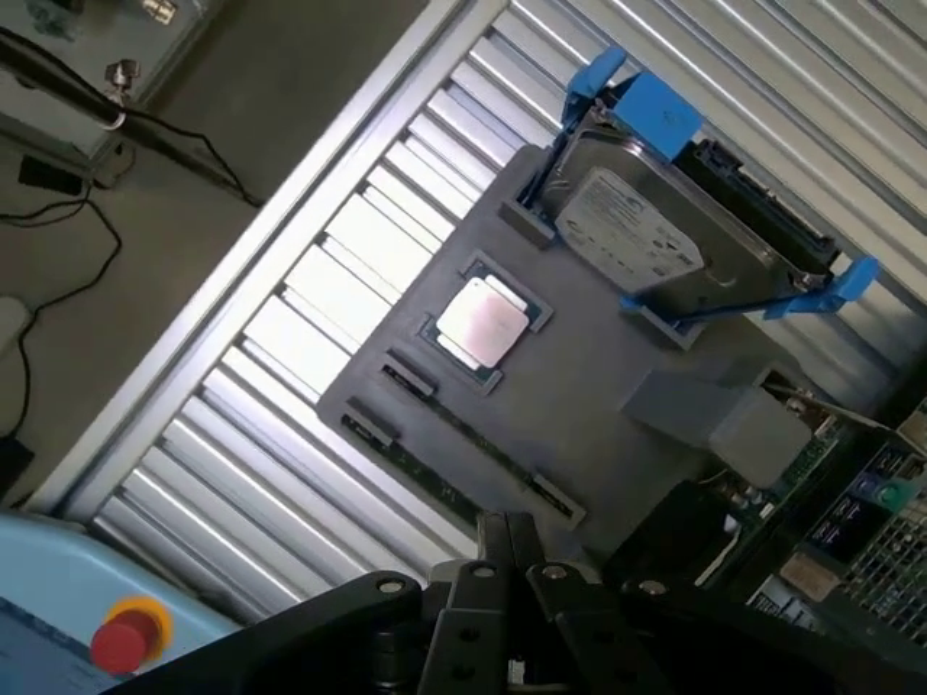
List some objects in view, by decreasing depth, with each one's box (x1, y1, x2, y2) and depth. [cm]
1. silver computer processor: [437, 275, 529, 369], 32.4 cm
2. hard drive: [539, 116, 830, 319], 23.3 cm

